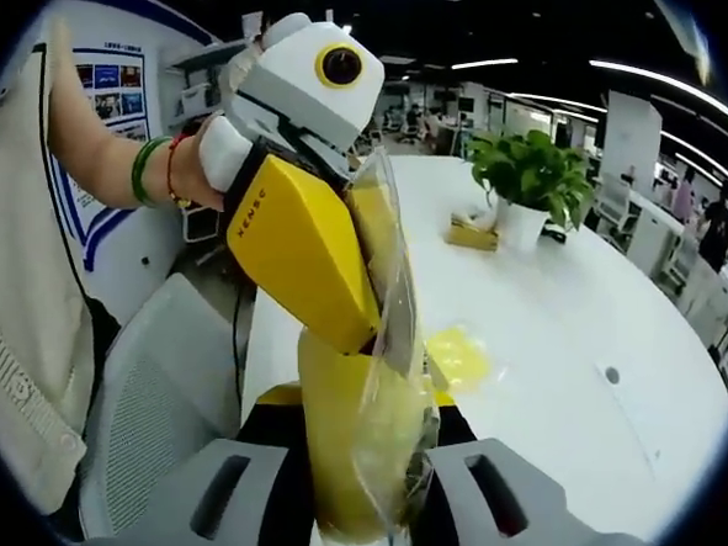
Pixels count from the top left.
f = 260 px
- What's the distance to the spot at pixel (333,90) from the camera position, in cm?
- about 11.4 centimeters
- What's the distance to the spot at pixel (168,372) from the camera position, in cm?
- about 22.3 centimeters
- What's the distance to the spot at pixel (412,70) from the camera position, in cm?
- about 425.6 centimeters
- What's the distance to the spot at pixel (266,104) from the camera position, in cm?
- about 10.5 centimeters
